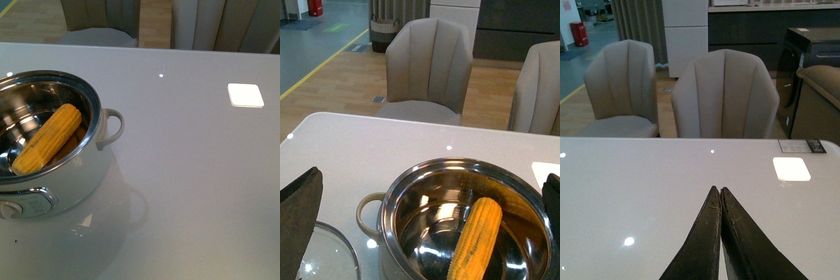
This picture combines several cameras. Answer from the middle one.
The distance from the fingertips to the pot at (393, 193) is 29.9 cm.
